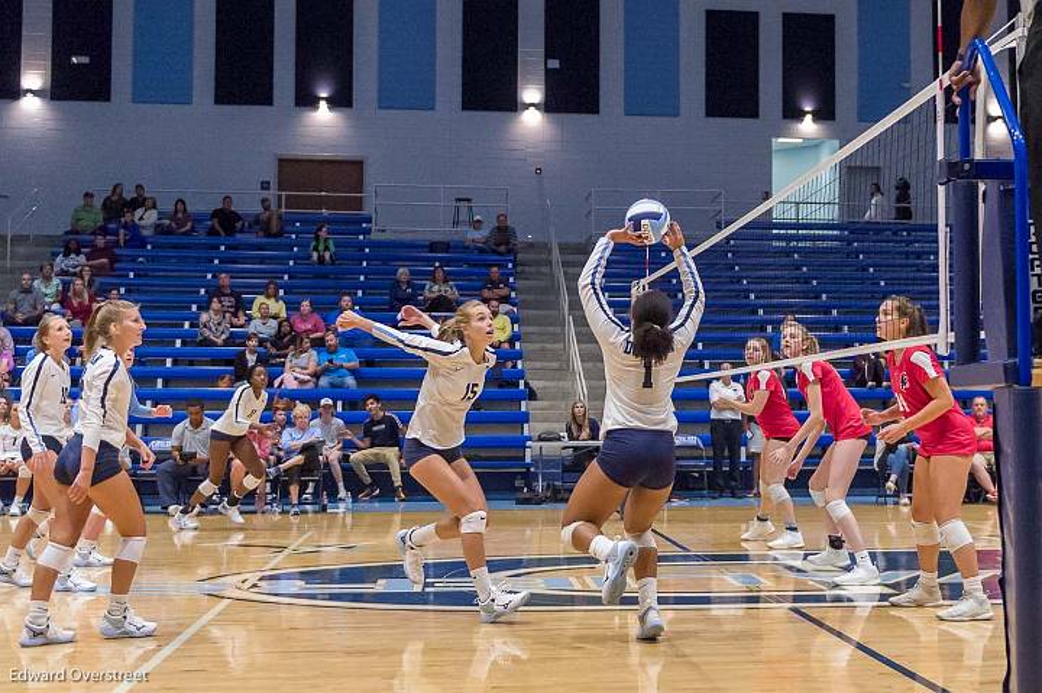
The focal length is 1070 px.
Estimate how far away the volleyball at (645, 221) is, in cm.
569.5
